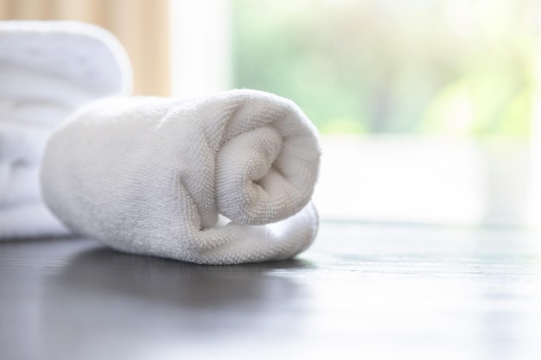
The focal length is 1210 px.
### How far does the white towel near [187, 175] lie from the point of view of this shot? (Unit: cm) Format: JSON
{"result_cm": 63.9}

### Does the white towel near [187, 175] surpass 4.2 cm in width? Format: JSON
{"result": true}

